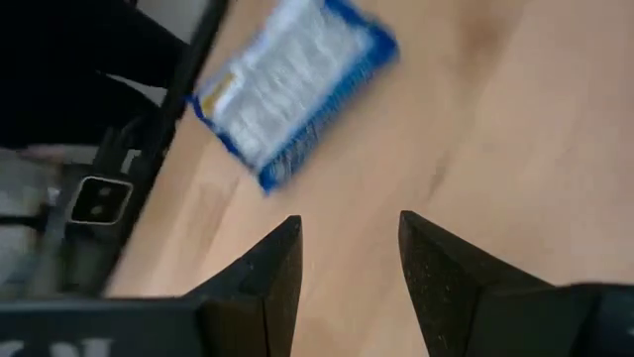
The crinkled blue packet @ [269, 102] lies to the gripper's left.
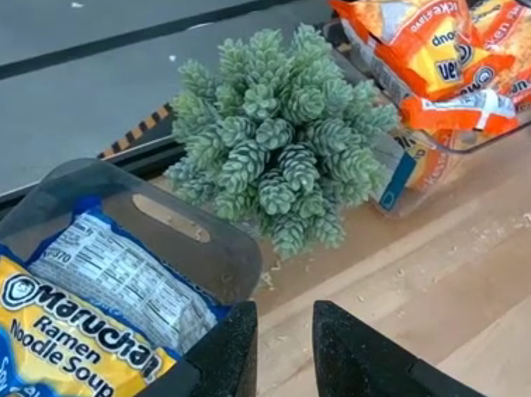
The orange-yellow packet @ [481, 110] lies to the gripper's right.
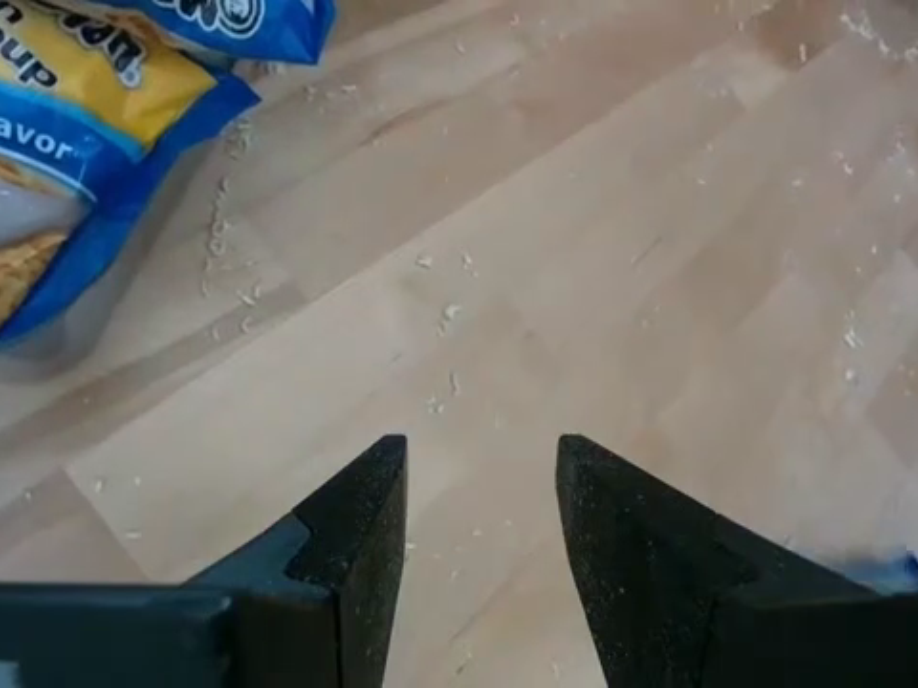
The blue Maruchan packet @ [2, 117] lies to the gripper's left.
